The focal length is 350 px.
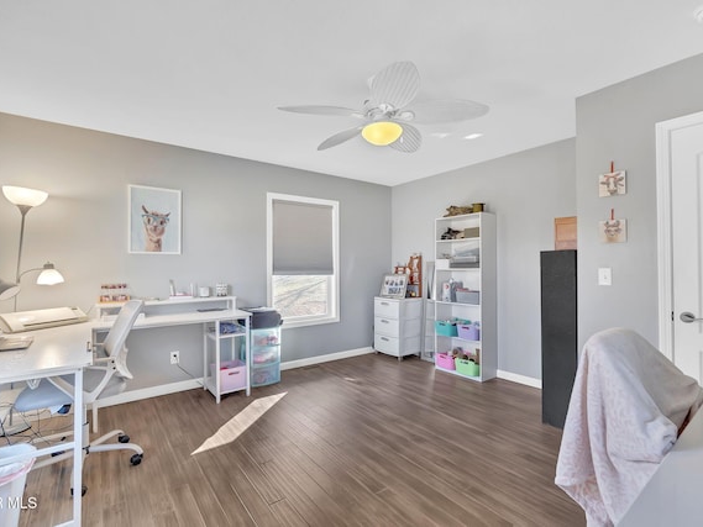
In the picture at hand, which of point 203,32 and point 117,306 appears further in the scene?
point 117,306

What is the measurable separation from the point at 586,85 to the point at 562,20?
82 cm

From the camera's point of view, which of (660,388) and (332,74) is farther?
(332,74)

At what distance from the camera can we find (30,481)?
219 cm

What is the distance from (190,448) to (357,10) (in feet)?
9.60

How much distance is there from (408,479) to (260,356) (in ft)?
7.24

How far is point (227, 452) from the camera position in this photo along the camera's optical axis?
2.46 m

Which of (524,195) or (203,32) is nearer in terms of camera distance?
(203,32)

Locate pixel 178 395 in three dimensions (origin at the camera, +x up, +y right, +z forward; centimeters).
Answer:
(-132, -172, 356)

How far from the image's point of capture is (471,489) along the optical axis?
1.98 m

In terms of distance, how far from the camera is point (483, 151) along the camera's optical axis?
12.4ft

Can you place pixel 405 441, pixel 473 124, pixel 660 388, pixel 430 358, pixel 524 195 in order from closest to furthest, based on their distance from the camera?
pixel 660 388
pixel 405 441
pixel 473 124
pixel 524 195
pixel 430 358

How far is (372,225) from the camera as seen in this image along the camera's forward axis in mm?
5283

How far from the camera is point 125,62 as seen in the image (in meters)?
2.19

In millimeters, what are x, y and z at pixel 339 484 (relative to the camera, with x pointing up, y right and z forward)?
(-1310, -69, 2070)

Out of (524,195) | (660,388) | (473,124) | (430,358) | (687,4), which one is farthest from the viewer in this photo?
(430,358)

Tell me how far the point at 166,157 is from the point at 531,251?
398cm

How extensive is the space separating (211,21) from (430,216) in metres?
3.59

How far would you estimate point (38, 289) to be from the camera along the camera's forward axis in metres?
3.07

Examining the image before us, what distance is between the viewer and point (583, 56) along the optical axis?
6.57 feet

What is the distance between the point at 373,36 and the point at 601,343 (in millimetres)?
1828

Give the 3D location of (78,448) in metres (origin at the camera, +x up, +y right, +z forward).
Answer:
(-0.90, -1.32, 1.75)

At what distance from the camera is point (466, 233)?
418 centimetres
